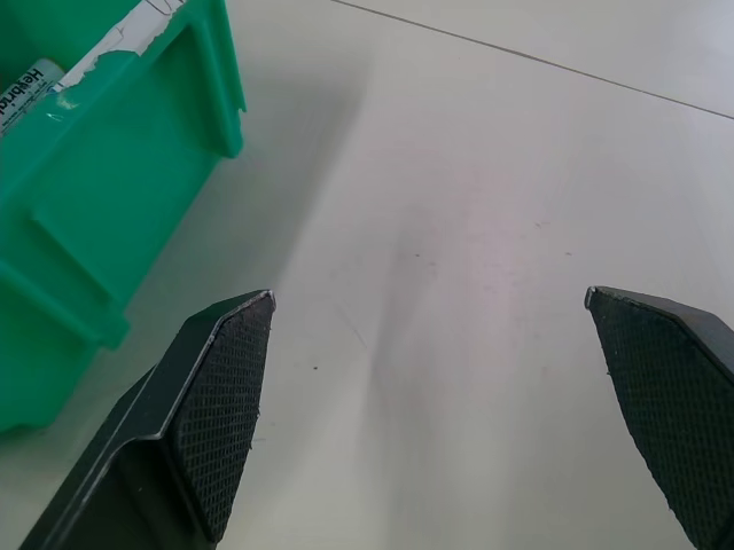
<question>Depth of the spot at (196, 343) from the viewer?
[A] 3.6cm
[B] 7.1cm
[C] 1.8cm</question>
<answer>[B]</answer>
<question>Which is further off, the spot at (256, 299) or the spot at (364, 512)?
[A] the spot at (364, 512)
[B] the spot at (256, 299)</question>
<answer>[A]</answer>
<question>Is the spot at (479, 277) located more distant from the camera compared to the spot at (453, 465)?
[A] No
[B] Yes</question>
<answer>[B]</answer>
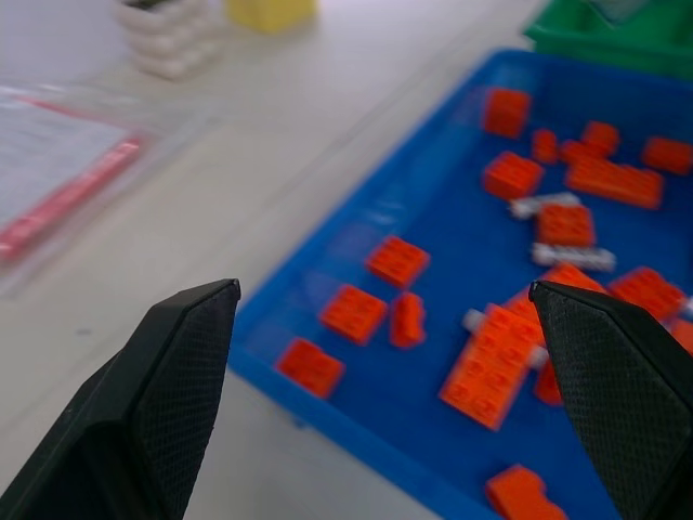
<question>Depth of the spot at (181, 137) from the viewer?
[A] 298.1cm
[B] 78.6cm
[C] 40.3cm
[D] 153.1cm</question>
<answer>[C]</answer>
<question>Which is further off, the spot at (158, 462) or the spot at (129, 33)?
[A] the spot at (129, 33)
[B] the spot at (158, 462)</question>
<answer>[A]</answer>
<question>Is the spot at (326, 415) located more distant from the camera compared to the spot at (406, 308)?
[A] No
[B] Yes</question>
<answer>[A]</answer>
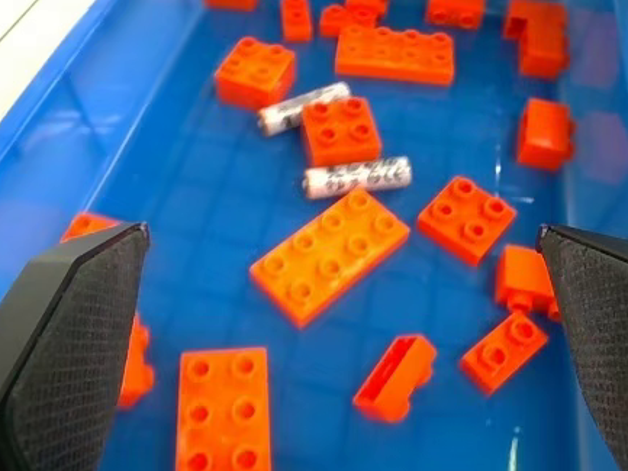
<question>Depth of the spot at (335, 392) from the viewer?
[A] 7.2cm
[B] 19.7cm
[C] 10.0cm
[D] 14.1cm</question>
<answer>[B]</answer>
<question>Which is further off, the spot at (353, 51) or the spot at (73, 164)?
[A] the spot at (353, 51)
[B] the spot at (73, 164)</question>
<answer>[A]</answer>
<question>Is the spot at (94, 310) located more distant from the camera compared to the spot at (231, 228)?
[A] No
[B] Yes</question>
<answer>[A]</answer>
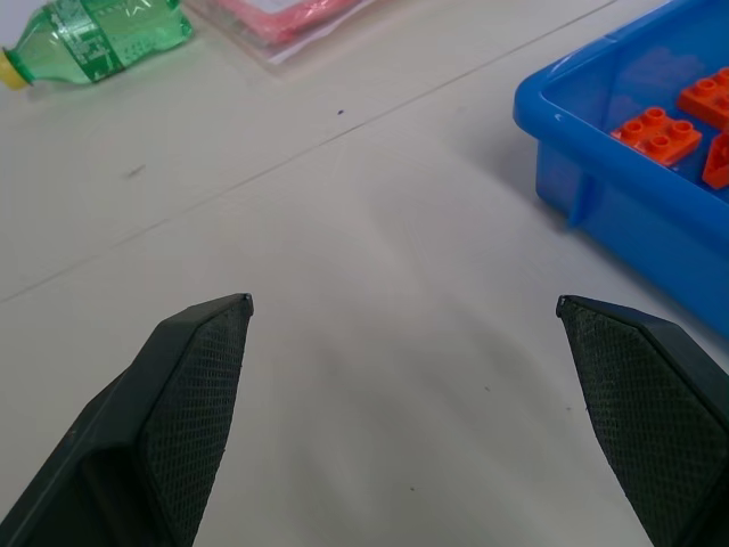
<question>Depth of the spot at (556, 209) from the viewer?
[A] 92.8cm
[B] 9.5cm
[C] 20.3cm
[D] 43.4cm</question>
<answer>[C]</answer>
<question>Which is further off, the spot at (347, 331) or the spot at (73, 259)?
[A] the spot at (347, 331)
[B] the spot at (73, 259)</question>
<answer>[B]</answer>
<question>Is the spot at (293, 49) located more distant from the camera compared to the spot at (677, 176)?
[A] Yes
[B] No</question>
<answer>[A]</answer>
